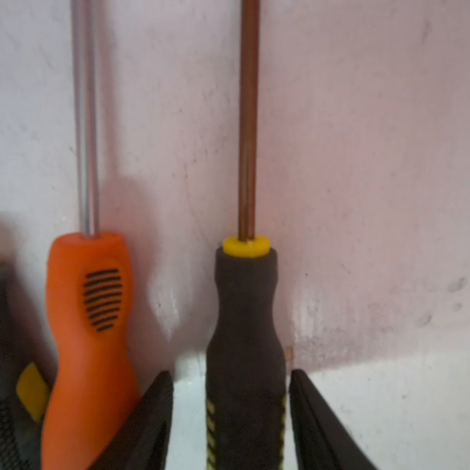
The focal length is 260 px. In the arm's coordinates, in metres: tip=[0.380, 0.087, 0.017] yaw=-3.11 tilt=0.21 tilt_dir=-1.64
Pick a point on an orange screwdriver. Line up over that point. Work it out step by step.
Orange screwdriver: pixel (90, 325)
Going straight down, the gripper lands at: (239, 385)
Gap right in the image ≈ -0.041 m
Gap up in the image ≈ 0.032 m
Image right, in the arm's axes = (cos(yaw), sin(yaw)) = (cos(-3.11), sin(-3.11)) = (-1.000, -0.032)
Image up, in the arm's axes = (-sin(yaw), cos(yaw)) = (0.032, -1.000)
Move = gap right * image right + gap up * image up = -0.041 * (-1.000, -0.032) + 0.032 * (0.032, -1.000) = (0.042, -0.031) m
Goal = tip + move = (0.380, 0.087) + (0.042, -0.031) = (0.422, 0.056) m
Distance to move = sqrt(0.042^2 + (-0.031)^2) = 0.052 m
Lined up already (within 0.02 m)? 0.052 >= 0.02, so no
